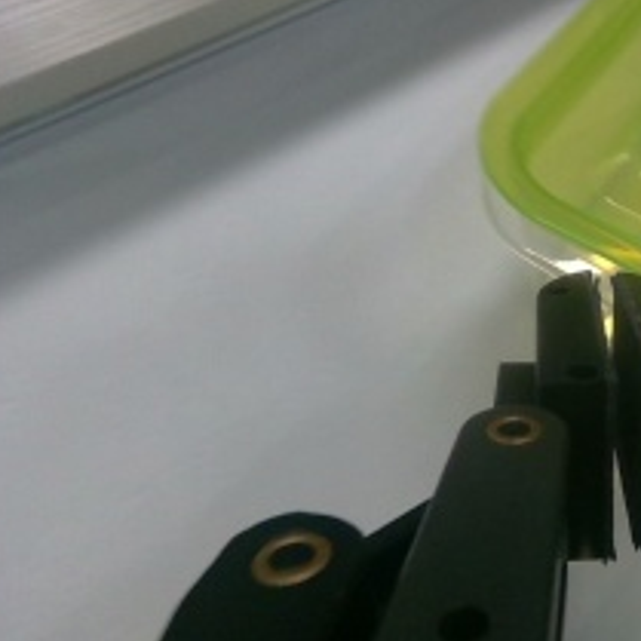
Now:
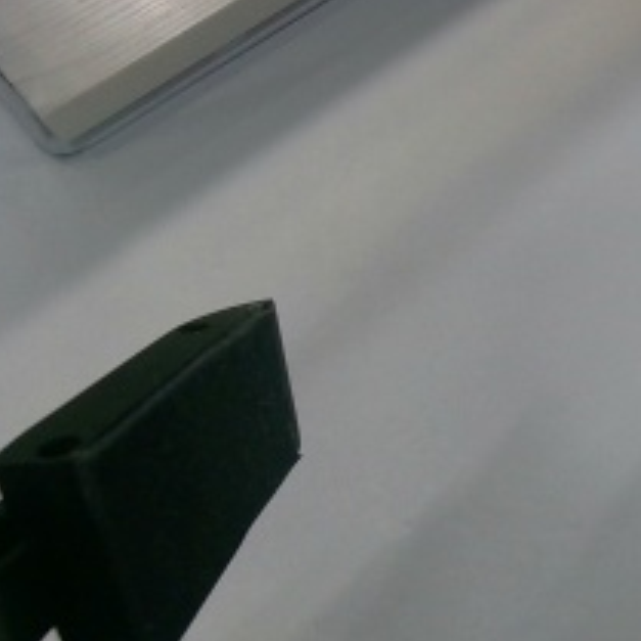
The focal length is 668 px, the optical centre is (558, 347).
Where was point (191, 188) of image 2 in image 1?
out of view
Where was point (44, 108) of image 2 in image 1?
out of view
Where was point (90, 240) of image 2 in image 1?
out of view
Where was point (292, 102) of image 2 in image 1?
[128, 192]
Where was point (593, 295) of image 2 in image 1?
hidden
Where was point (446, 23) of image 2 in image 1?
[323, 120]
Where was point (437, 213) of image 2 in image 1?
[295, 353]
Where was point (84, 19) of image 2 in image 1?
out of view
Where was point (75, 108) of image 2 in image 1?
out of view
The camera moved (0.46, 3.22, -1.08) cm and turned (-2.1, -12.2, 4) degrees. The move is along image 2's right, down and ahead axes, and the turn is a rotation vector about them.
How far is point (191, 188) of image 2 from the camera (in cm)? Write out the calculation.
Same point in image 1: out of view, so can't triangulate
Depth by eye ≈ 17.8 cm
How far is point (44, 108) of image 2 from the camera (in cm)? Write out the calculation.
Same point in image 1: out of view, so can't triangulate
Depth by eye ≈ 17.7 cm
